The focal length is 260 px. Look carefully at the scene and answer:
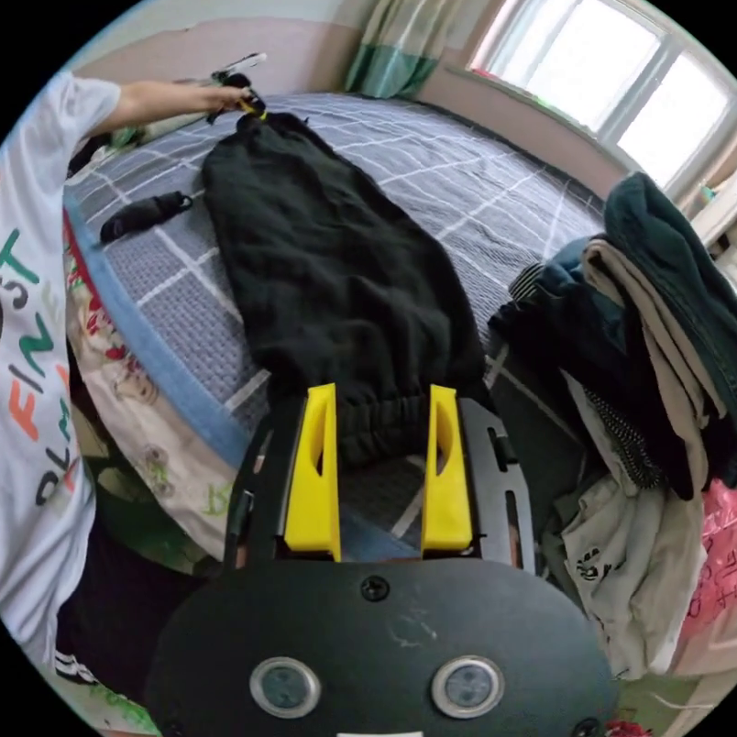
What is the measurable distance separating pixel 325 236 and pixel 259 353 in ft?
0.584

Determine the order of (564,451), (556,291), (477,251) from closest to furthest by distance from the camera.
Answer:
(556,291)
(564,451)
(477,251)

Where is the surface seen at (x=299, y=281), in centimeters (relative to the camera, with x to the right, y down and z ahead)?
(-7.4, -9.2, 26.3)

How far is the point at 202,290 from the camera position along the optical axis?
0.246m

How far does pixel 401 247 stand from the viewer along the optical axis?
0.992 ft

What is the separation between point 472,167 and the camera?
64.0cm

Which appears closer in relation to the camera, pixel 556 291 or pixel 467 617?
pixel 467 617

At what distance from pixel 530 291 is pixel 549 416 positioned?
0.154 meters

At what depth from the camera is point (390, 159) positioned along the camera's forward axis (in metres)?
0.508

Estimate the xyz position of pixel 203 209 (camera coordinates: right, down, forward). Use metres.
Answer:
(-0.251, -0.240, 0.304)

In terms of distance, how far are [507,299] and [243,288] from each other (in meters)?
0.347

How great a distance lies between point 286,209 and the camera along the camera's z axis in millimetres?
315

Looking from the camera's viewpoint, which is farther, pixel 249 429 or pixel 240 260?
pixel 240 260

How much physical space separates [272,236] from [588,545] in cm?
49.9

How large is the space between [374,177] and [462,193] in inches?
8.47

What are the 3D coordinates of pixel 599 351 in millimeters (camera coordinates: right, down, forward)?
(210, -21, 175)

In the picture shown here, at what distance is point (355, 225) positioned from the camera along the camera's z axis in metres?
0.318

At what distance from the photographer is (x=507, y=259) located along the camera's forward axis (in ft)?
1.301

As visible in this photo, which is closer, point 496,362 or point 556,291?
point 556,291

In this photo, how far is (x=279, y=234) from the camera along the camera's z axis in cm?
29.0

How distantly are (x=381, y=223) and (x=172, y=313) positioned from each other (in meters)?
0.280

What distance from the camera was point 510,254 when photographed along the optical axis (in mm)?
403

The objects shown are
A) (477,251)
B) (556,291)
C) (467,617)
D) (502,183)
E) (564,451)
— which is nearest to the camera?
(467,617)
